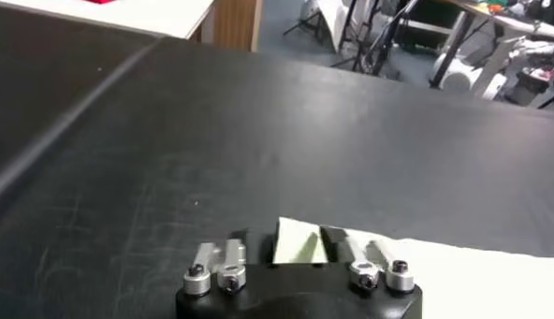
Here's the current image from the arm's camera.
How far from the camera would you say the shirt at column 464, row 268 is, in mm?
The camera is 240 millimetres from the shirt at column 464, row 268.

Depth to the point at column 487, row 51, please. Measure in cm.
Approximately 270.5 centimetres.

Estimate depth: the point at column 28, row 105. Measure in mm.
The point at column 28, row 105 sits about 320 millimetres away.

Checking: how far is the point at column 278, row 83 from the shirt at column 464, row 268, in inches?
Best guess: 13.1 inches.

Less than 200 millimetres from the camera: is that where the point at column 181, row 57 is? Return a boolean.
False

